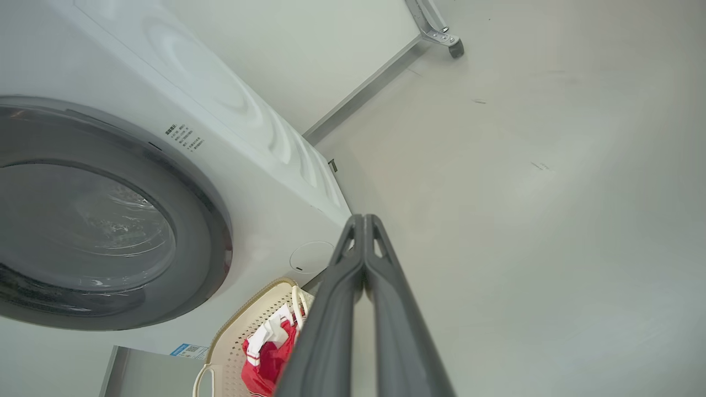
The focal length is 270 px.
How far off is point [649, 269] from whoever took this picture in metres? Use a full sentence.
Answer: The distance from the camera to point [649, 269] is 0.335 m.
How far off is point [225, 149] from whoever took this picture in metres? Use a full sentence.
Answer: The distance from the camera to point [225, 149] is 0.404 m.
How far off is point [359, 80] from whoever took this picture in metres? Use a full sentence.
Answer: The distance from the camera to point [359, 80] is 0.931 m.
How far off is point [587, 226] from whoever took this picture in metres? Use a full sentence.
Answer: The distance from the camera to point [587, 226] is 0.412 m.
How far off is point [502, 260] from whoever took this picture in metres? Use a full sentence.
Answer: The distance from the camera to point [502, 260] is 0.465 m.
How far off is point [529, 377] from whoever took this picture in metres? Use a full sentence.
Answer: The distance from the camera to point [529, 377] is 0.351 m.
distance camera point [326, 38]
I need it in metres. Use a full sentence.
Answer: Judging by eye, point [326, 38] is 0.837 m from the camera.
